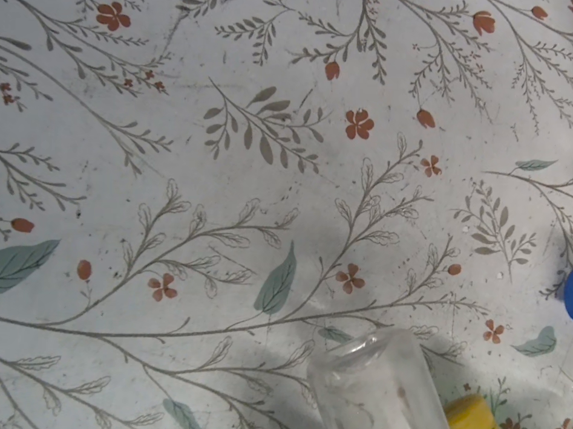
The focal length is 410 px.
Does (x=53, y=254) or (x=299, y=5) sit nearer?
(x=53, y=254)

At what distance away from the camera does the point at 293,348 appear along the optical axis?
0.649 feet

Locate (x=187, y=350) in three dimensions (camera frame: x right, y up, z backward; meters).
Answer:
(-0.043, -0.059, -0.199)

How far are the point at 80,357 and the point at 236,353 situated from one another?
0.065m

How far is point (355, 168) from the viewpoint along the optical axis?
0.723ft

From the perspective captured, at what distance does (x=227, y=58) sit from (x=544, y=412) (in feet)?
0.804

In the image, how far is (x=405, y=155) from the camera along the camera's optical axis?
0.730 feet

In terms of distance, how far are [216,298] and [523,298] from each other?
163mm

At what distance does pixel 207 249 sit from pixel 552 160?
0.202 m

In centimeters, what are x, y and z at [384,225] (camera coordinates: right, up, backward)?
(5.3, -0.5, -21.3)

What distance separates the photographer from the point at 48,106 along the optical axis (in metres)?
0.227

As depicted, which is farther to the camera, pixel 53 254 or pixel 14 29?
pixel 14 29

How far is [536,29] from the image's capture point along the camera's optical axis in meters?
0.243

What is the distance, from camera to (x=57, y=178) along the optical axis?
0.219 meters

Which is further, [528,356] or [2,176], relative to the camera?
[2,176]

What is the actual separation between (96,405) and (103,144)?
111 millimetres

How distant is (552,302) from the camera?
20.1cm

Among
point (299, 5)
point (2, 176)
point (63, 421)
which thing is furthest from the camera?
point (299, 5)

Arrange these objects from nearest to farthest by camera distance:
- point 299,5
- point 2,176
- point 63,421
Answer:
1. point 63,421
2. point 2,176
3. point 299,5

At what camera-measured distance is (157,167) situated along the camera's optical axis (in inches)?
8.67

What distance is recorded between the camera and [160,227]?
0.699 ft

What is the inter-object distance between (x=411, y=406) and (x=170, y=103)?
0.177 meters

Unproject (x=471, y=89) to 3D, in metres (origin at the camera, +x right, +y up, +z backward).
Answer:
(0.110, 0.070, -0.233)
